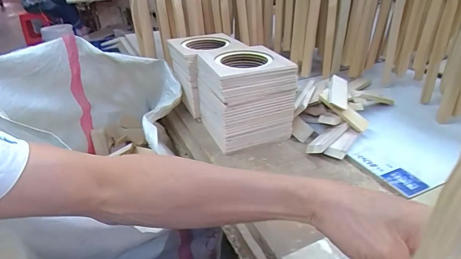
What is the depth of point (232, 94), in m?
0.50
